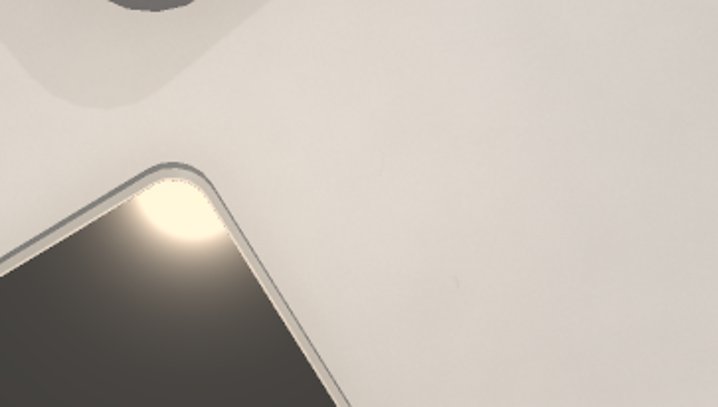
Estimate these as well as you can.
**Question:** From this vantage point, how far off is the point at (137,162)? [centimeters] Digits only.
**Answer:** 27.4

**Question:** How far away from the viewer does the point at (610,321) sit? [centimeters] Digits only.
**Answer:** 30.1

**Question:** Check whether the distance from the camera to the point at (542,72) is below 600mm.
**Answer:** Yes

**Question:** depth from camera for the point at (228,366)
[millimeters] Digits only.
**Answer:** 281

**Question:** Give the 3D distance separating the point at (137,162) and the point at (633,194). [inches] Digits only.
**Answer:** 4.1

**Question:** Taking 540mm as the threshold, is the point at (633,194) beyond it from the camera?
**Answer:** No

